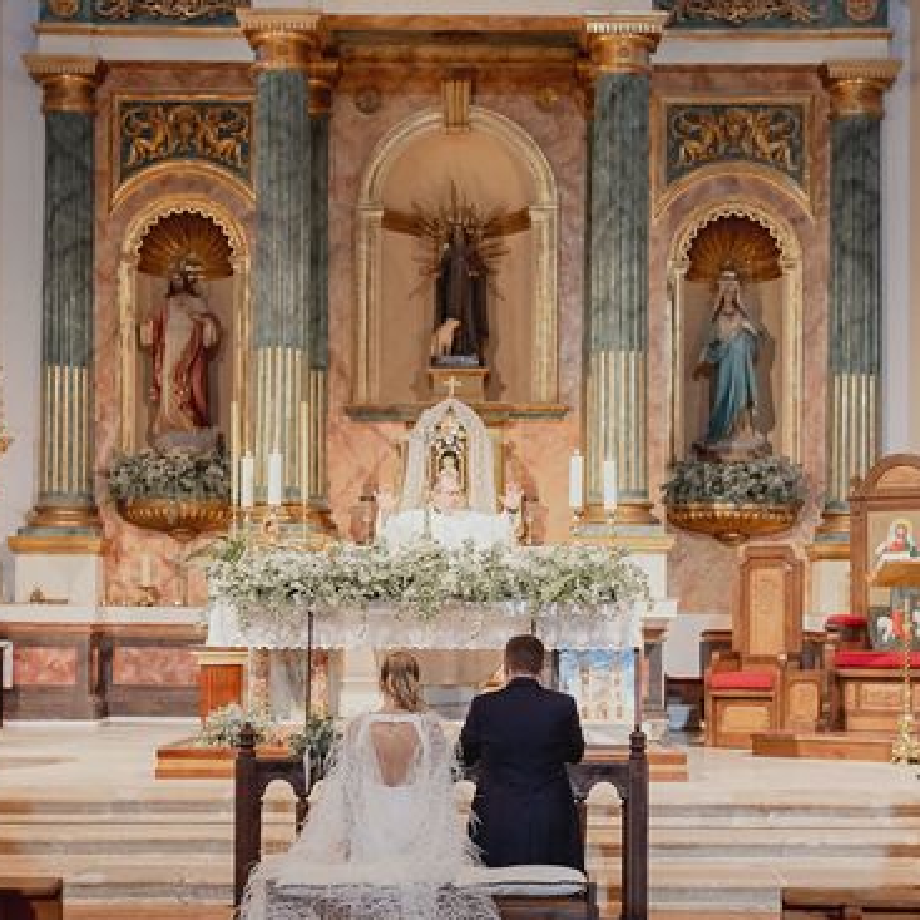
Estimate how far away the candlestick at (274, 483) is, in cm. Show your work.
Endpoints: (274, 450), (273, 508)
Real size ≈ 38.8 cm
Size in the image = √((274 - 273)² + (508 - 450)²) = 58 px
Focal length ≈ 1610 px
Distance = focal length · real size / size in the image = 1610 · 38.8 / 58 = 1077.0 cm
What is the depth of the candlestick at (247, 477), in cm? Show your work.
Endpoints: (246, 451), (246, 510)
Real size ≈ 40.4 cm
Size in the image = 510 - 451 = 59 px
Distance = focal length · real size / size in the image = 1610 · 40.4 / 59 = 1102.4 cm
